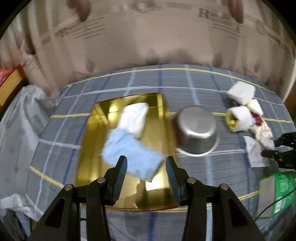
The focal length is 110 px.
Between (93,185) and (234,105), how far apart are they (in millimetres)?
383

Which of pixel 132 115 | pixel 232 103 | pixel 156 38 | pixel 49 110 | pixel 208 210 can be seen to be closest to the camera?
pixel 208 210

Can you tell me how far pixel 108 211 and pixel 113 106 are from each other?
9.50 inches

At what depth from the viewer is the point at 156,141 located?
23.6cm

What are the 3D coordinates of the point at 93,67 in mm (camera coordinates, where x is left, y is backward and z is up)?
(242, -434, 275)

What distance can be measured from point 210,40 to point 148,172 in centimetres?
48.8

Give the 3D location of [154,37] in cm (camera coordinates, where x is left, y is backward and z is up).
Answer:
(-3.2, -31.5, 32.2)

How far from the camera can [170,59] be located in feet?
1.258

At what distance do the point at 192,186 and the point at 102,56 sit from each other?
513 millimetres

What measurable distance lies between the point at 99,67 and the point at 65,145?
0.367 metres

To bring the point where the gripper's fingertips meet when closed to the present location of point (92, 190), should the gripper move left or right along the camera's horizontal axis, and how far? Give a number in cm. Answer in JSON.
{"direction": "left", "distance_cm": 3.7}

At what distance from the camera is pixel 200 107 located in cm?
23.1

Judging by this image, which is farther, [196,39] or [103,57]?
[103,57]

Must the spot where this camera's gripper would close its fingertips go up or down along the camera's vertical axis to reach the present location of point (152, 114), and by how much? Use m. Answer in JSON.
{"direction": "up", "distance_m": 0.067}

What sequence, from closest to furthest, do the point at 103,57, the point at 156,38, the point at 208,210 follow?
the point at 208,210 < the point at 156,38 < the point at 103,57

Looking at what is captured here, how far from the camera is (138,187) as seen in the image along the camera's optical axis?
188mm

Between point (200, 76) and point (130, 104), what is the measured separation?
29.5 cm

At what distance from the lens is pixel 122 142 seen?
0.204 m

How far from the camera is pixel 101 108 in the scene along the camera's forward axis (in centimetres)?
27.6

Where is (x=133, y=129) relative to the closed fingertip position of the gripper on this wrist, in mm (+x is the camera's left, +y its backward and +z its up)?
(24, -94, 30)

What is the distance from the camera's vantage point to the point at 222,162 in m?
0.190

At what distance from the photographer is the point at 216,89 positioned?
12.60 inches

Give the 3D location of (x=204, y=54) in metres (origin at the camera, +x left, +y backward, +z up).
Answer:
(-0.237, -0.345, 0.296)

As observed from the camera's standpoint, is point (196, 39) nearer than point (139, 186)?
No

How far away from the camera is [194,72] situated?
37.0 cm

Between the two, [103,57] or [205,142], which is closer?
[205,142]

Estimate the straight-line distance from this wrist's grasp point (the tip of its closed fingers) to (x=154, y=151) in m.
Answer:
0.070
